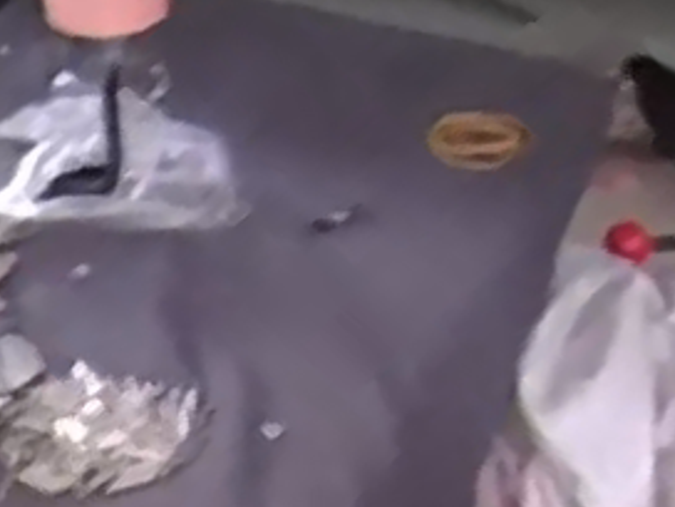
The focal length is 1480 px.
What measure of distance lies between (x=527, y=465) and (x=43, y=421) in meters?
0.294

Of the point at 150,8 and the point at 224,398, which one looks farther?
the point at 150,8

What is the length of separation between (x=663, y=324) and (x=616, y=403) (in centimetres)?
6.5

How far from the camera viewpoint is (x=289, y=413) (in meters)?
0.646

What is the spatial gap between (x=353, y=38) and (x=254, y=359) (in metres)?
0.275

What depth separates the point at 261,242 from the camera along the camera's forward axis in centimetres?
72.0

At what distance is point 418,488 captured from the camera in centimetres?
62.8

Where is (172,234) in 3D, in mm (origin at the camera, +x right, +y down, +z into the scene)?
(-81, -9, 720)

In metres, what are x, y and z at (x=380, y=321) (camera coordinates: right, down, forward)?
(0.020, 0.031, 0.681)

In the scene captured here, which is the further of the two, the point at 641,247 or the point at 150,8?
the point at 641,247

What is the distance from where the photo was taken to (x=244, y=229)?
72.5cm

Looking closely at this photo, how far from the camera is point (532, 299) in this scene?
0.822m

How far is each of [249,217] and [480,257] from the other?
13.8 cm

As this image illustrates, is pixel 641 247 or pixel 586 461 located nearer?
pixel 586 461

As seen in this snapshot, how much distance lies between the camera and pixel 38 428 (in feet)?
2.048

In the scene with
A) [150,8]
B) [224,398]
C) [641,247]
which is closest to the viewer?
[224,398]

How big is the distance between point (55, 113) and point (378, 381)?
0.845 feet

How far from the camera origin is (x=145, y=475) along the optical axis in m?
0.609

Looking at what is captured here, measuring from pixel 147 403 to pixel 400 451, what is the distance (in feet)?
0.369

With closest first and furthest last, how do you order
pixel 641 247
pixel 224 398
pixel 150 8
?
pixel 224 398
pixel 150 8
pixel 641 247

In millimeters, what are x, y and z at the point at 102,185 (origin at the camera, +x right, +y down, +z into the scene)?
(-117, -34, 736)

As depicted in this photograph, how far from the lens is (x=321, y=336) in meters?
0.675

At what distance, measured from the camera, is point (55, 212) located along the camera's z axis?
713mm
